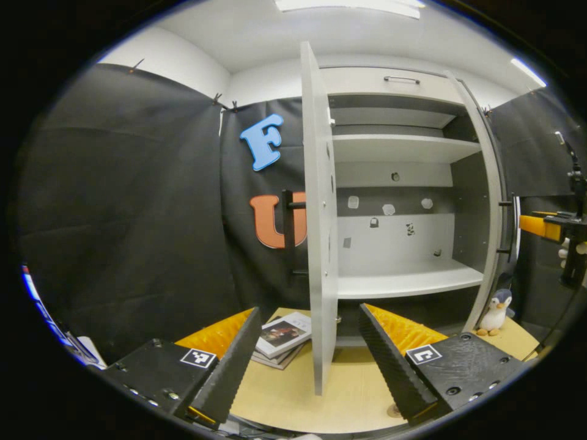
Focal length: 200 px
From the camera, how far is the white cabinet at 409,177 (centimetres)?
Around 60.6 cm.

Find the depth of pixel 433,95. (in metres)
Around 0.322 m.

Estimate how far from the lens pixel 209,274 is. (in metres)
Around 0.869 m.

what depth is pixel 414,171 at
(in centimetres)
Around 59.9 cm.

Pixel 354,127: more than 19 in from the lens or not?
Yes.

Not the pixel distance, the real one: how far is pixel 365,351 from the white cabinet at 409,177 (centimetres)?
Around 73.7 cm.

